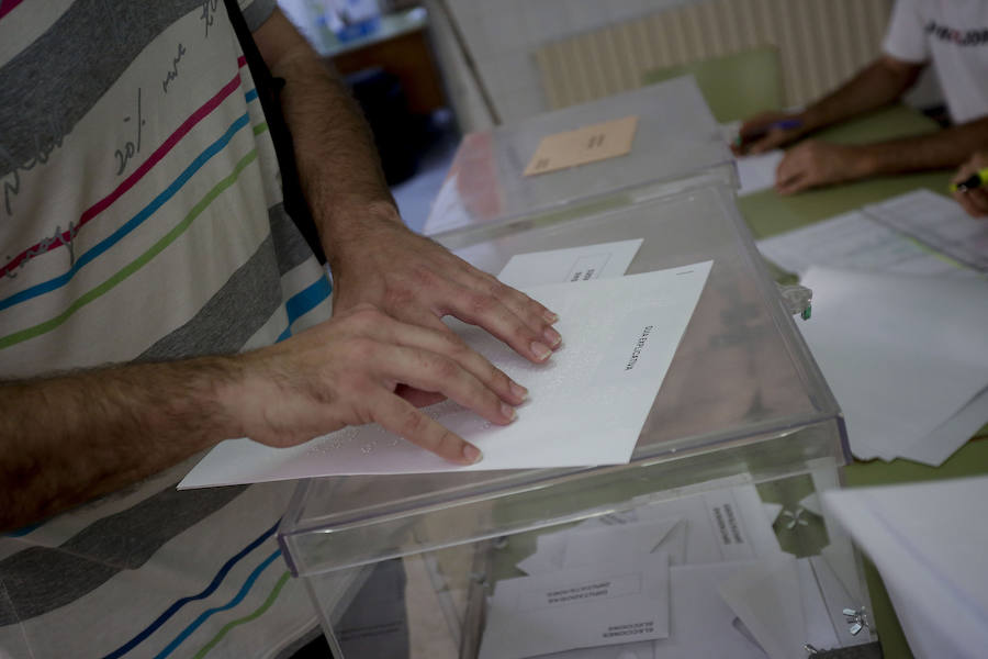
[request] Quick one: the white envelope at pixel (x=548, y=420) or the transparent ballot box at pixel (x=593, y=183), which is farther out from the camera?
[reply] transparent ballot box
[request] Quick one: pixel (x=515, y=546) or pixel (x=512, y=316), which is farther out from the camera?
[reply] pixel (x=515, y=546)
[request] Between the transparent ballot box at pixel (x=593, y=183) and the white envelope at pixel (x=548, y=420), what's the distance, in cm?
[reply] 51.1
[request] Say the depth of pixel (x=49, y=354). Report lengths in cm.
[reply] 81.8
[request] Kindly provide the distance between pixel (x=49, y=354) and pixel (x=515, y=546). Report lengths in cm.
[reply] 36.2
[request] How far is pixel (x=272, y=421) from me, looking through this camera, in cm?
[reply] 72.0
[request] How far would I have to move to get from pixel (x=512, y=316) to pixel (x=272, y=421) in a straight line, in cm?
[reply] 16.6
